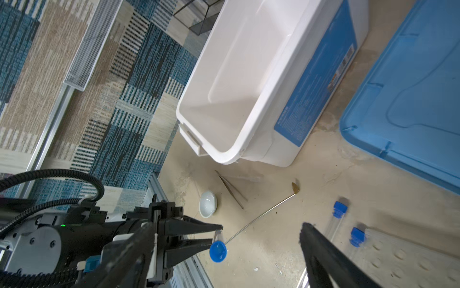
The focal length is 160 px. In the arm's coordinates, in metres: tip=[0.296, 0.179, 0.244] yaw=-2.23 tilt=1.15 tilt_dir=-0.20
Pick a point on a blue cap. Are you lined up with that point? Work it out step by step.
Blue cap: at (218, 250)
Where the gripper would land if lowered straight down: (335, 234)
Gap right in the picture ≈ -0.058 m
Gap up in the picture ≈ -0.012 m
Picture right, in the arm's axes = (cos(yaw), sin(yaw)) = (cos(-2.23), sin(-2.23)) = (-0.612, -0.790)
Picture up, in the arm's axes = (-sin(yaw), cos(yaw)) = (0.790, -0.612)
Move = gap right × picture right + gap up × picture up = -0.058 × (-0.612, -0.790) + (-0.012) × (0.790, -0.612) = (0.026, 0.053) m
Goal = tip + move = (0.296, 0.179) + (0.026, 0.053) = (0.322, 0.232) m
Distance to move = √(0.026² + 0.053²) = 0.059 m
Lined up (within 0.02 m)? 0.059 ≥ 0.02, so no
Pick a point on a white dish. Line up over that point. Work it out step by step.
White dish: at (208, 201)
Where the gripper would land if lowered straight down: (335, 234)
Gap right in the picture ≈ -0.284 m
Gap up in the picture ≈ 0.077 m
Picture right, in the arm's axes = (cos(yaw), sin(yaw)) = (cos(-2.23), sin(-2.23)) = (-0.612, -0.790)
Picture up, in the arm's axes = (-sin(yaw), cos(yaw)) = (0.790, -0.612)
Move = gap right × picture right + gap up × picture up = -0.284 × (-0.612, -0.790) + 0.077 × (0.790, -0.612) = (0.235, 0.177) m
Goal = tip + move = (0.296, 0.179) + (0.235, 0.177) = (0.531, 0.356) m
Distance to move = √(0.235² + 0.177²) = 0.294 m
Lined up before the move (within 0.02 m)? 0.294 ≥ 0.02, so no
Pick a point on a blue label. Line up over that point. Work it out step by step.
Blue label: at (336, 49)
Where the gripper would land if lowered straight down: (335, 234)
Gap right in the picture ≈ 0.087 m
Gap up in the picture ≈ 0.223 m
Picture right, in the arm's axes = (cos(yaw), sin(yaw)) = (cos(-2.23), sin(-2.23)) = (-0.612, -0.790)
Picture up, in the arm's axes = (-sin(yaw), cos(yaw)) = (0.790, -0.612)
Move = gap right × picture right + gap up × picture up = 0.087 × (-0.612, -0.790) + 0.223 × (0.790, -0.612) = (0.123, -0.205) m
Goal = tip + move = (0.296, 0.179) + (0.123, -0.205) = (0.419, -0.026) m
Distance to move = √(0.123² + (-0.205)²) = 0.239 m
Lined up before the move (within 0.02 m)? 0.239 ≥ 0.02, so no
